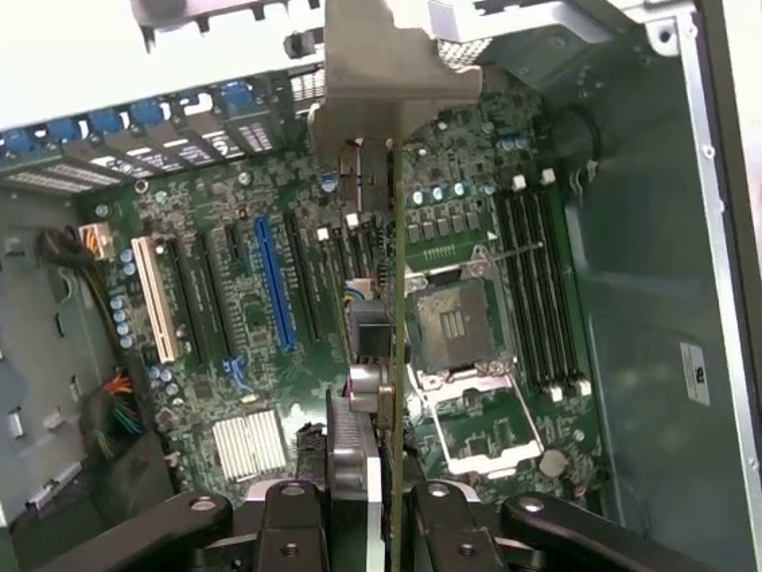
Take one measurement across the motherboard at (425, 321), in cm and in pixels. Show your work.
True size ≈ 30.7 cm
Edges: (151, 396), (573, 281)
Size in pixels = sqrt((573 - 151)^2 + (396 - 281)^2) = 437 px
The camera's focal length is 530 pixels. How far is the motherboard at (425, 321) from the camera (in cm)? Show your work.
Depth = focal length * true size / size in pixels = 530 * 30.7 / 437 = 37.2 cm
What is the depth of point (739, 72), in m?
0.226
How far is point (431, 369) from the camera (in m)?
0.373
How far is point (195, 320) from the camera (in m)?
0.366
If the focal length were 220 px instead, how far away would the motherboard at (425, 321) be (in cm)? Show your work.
Depth = focal length * true size / size in pixels = 220 * 30.7 / 437 = 15.5 cm
